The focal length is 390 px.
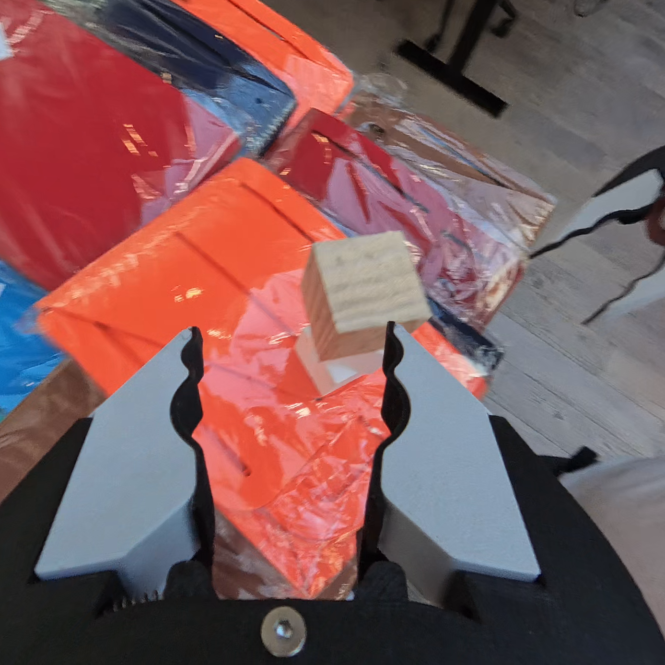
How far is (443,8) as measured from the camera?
6.857 feet

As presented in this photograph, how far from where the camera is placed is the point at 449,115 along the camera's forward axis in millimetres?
1885

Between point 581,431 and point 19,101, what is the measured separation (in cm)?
176.8

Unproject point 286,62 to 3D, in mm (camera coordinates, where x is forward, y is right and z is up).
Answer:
(599, -72, 393)

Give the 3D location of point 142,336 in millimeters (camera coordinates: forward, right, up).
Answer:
(308, -160, -5)

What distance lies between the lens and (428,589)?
0.216ft

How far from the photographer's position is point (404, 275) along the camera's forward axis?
0.20m

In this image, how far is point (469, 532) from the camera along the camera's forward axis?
0.07m

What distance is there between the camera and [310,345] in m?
0.29

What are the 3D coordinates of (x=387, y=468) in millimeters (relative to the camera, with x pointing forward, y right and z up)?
(77, 11, -28)

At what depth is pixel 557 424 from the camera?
58.70 inches

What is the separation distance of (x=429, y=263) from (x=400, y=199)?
0.301 ft

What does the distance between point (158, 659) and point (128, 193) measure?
1.472 feet

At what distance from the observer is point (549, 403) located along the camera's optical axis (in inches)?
59.50

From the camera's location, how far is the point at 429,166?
59.6 centimetres

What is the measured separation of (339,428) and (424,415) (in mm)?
237

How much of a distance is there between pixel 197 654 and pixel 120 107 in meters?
0.52
